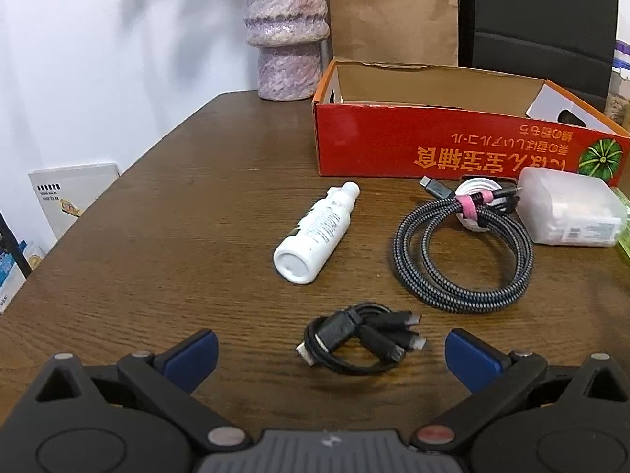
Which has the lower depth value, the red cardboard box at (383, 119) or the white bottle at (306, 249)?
Closer: the white bottle

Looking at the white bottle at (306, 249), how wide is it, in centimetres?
3 centimetres or so.

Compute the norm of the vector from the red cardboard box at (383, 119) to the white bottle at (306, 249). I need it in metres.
Roughly 0.14 metres in a straight line.

